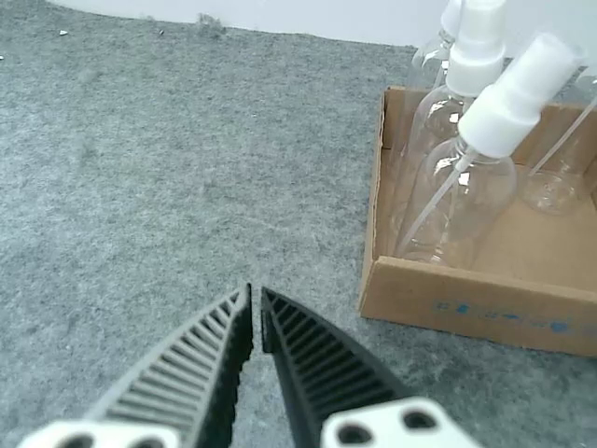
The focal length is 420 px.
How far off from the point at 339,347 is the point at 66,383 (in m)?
0.199

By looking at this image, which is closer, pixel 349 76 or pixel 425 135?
pixel 425 135

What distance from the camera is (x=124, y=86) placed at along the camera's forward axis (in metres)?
0.431

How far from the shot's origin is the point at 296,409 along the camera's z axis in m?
0.091

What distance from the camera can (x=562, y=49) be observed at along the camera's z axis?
142 millimetres

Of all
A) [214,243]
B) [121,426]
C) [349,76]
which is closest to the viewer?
[121,426]

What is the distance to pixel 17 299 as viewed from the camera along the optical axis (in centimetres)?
26.7

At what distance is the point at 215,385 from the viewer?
90mm

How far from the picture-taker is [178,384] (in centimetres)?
9.0

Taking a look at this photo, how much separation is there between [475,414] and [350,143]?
232 millimetres

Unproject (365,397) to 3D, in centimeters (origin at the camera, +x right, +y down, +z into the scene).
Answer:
(1.4, 3.4, 8.5)

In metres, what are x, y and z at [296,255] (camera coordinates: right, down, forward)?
(0.000, 0.018, 0.288)

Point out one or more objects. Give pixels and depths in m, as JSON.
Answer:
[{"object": "grey carpet", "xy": [141, 167], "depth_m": 0.347}]

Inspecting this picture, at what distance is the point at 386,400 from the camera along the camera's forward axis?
0.274 feet

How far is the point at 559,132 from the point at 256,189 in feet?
0.759

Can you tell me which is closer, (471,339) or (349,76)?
(471,339)

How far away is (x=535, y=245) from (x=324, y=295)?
15.9 cm

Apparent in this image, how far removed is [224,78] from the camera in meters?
0.440
